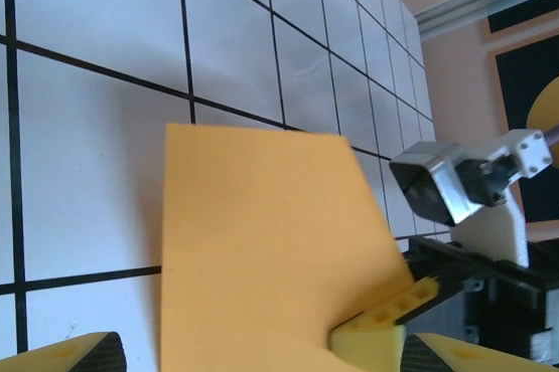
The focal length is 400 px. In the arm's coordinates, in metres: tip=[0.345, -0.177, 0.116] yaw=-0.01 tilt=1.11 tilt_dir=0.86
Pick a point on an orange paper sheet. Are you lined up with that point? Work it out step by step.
Orange paper sheet: at (280, 248)
Spot straight below the gripper: (47, 338)
Gap right in the image: about 0.083 m
Gap up in the image: about 0.043 m
Image right, in the arm's axes = (cos(yaw), sin(yaw)) = (cos(-0.01), sin(-0.01)) = (1.000, -0.010)
Image up, in the arm's axes = (-sin(yaw), cos(yaw)) = (0.010, 1.000)
Move = gap right * image right + gap up * image up = 0.083 * (1.000, -0.010) + 0.043 * (0.010, 1.000) = (0.083, 0.042) m
Goal = tip + move = (0.345, -0.177) + (0.083, 0.042) = (0.428, -0.135) m
Length of the move = sqrt(0.083^2 + 0.042^2) = 0.093 m
Lined up (within 0.02 m)? 0.093 >= 0.02, so no
